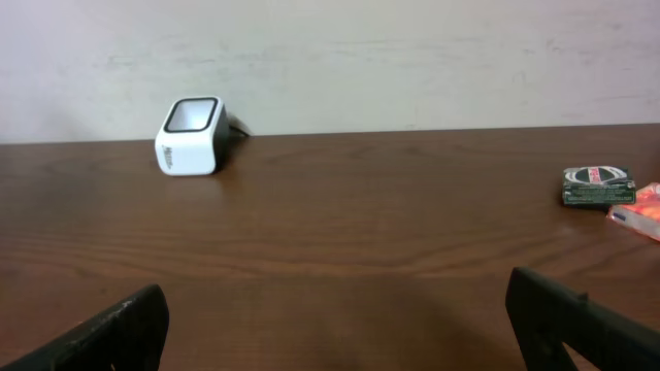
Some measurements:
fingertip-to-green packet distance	0.403 meters
